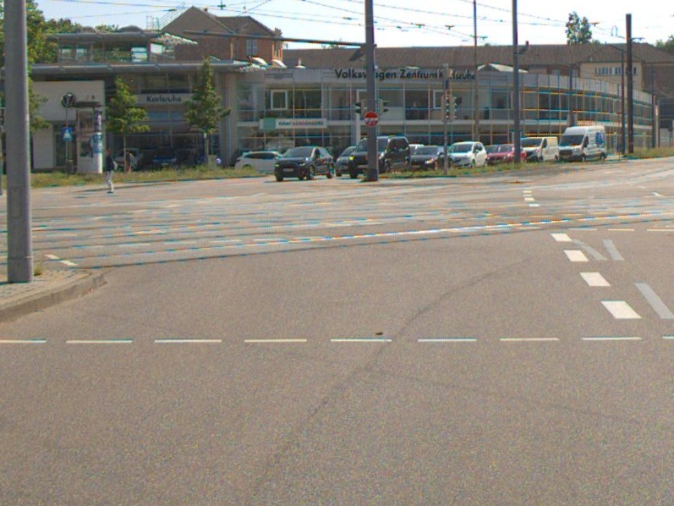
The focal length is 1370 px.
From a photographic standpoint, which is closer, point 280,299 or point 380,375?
point 380,375

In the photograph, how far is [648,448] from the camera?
6944 mm

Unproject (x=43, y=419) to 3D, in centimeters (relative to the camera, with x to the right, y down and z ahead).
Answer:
(-164, 89, 803)

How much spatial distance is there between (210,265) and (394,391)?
9.20 meters

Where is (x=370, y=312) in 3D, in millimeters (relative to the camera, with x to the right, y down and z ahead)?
(331, 538, 13176)

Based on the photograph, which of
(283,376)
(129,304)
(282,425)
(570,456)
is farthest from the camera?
(129,304)

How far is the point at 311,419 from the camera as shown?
7.99 meters

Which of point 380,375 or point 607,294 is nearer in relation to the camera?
point 380,375

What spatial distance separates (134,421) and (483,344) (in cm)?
375

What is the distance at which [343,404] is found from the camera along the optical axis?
8.33 metres

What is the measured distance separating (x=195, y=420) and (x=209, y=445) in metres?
0.82

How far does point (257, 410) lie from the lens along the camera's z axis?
27.1 feet

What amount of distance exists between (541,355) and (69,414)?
12.1 ft

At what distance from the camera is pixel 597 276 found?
54.0 feet

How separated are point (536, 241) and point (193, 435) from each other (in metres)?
14.1

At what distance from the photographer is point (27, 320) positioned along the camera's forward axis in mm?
12535

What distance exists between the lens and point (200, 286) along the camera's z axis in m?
15.6

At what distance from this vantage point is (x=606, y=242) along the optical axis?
68.5ft

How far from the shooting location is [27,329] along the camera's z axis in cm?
1200

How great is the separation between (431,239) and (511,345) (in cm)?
1072

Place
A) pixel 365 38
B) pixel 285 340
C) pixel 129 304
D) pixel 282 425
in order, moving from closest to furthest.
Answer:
pixel 282 425 < pixel 285 340 < pixel 129 304 < pixel 365 38

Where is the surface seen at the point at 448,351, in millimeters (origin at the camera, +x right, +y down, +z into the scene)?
(864, 727, 10596)

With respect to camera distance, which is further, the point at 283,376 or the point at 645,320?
the point at 645,320
